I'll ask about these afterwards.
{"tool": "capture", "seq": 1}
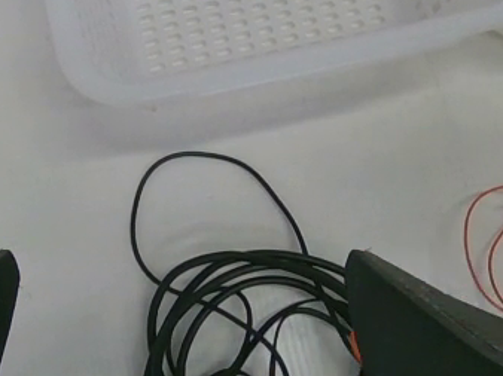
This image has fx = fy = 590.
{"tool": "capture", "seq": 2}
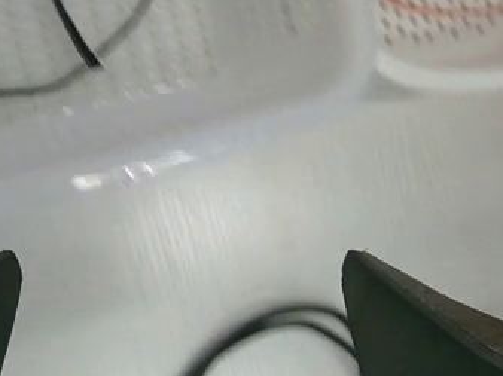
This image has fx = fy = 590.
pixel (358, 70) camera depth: 11.3 in
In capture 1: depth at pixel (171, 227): 14.7 in
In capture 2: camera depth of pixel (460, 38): 16.9 in
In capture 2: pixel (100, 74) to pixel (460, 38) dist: 10.0 in
